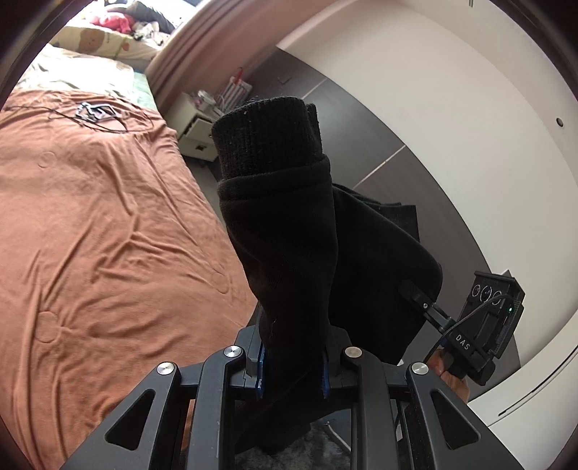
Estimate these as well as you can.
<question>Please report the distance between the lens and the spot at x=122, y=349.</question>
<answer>Approx. 24.3 centimeters.</answer>
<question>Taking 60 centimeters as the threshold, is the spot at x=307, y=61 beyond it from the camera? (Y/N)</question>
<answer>Y.</answer>
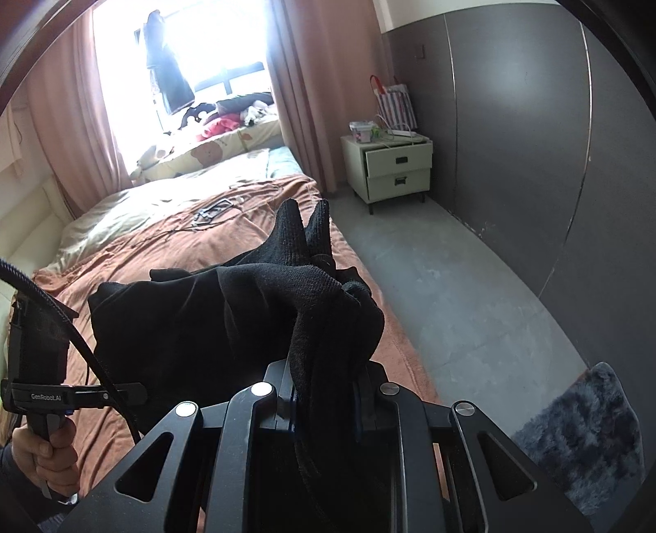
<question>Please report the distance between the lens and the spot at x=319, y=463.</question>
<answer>Approx. 8.5 centimeters.</answer>
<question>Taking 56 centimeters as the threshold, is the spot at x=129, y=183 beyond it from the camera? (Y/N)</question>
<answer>Y.</answer>
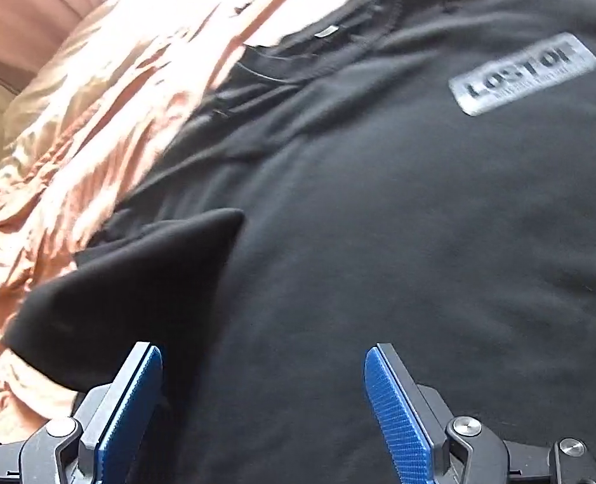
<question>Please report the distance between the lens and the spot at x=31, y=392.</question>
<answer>Approx. 38.1 centimeters.</answer>
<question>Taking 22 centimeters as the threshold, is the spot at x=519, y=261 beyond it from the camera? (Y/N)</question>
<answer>N.</answer>
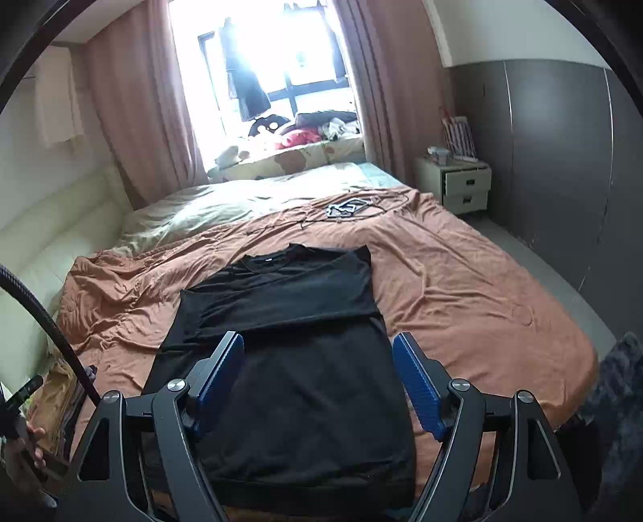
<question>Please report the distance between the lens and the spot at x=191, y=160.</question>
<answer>Approx. 148.7 centimeters.</answer>
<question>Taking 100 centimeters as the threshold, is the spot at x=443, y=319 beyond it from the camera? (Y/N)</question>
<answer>N.</answer>
